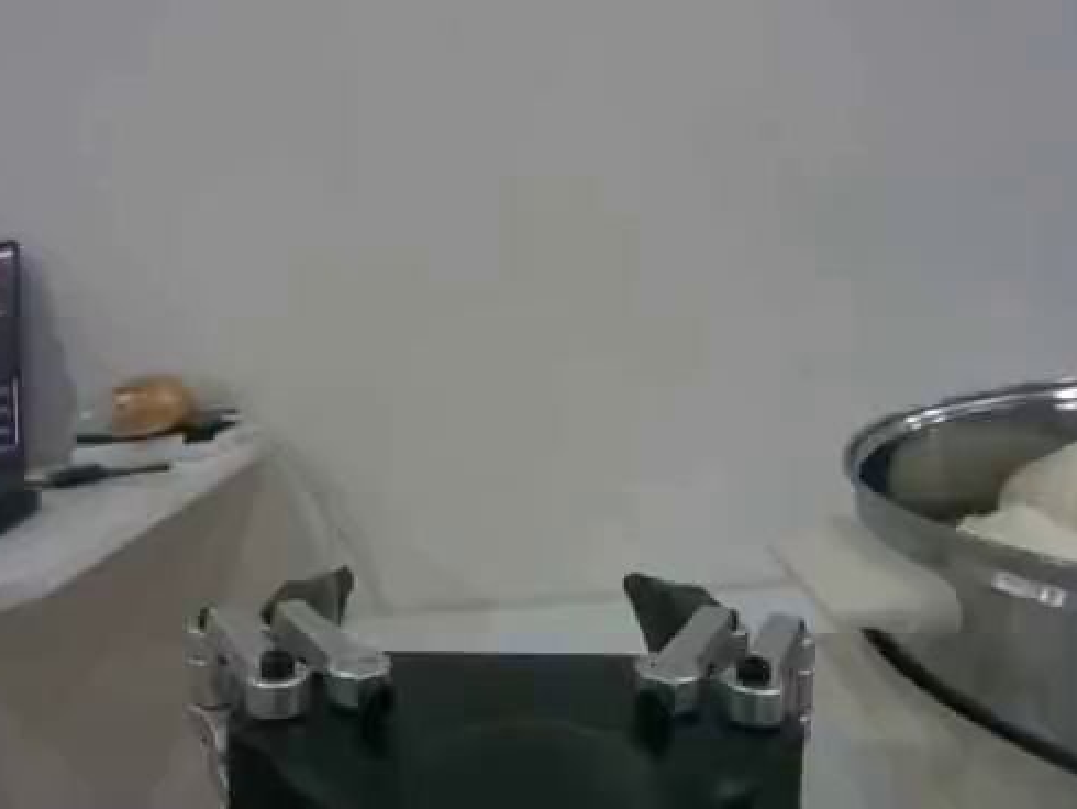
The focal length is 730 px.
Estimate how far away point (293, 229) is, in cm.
73.6
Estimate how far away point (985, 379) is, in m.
0.616
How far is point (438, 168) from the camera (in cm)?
69.4
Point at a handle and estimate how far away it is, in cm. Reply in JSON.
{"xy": [875, 590], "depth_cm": 28.3}
